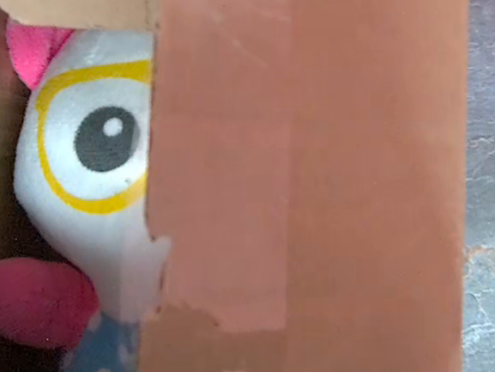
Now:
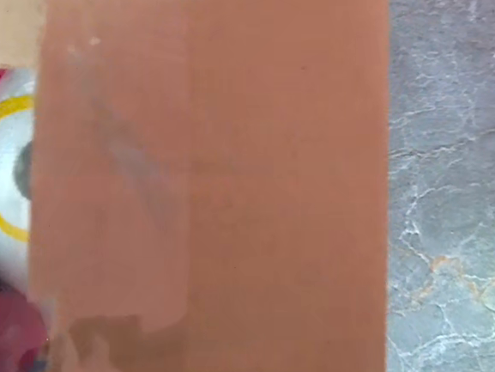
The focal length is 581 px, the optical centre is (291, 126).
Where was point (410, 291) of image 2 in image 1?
hidden
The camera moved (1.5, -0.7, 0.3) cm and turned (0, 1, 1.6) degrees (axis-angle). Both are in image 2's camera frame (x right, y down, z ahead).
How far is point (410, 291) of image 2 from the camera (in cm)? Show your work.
Match in image 1: hidden, so can't triangulate
Estimated depth ≈ 28.1 cm
